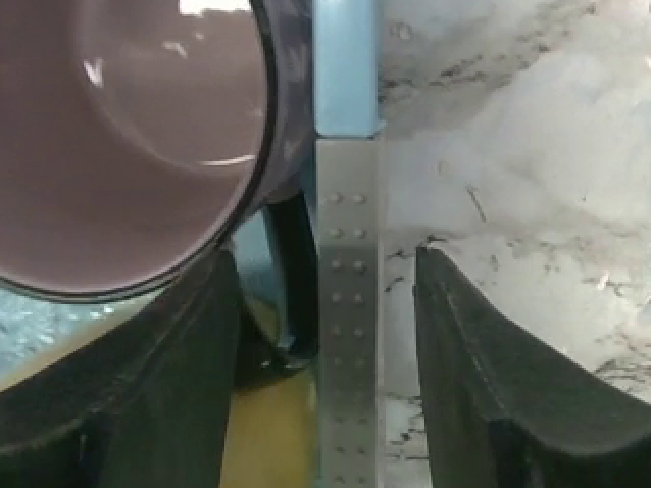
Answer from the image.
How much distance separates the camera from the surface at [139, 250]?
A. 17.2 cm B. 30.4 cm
A

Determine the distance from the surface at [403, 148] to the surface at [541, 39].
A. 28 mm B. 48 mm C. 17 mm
B

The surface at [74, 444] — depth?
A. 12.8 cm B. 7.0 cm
B

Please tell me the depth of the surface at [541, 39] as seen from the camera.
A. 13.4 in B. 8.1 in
B

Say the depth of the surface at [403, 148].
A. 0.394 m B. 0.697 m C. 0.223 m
C

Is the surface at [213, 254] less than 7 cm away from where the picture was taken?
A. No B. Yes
A

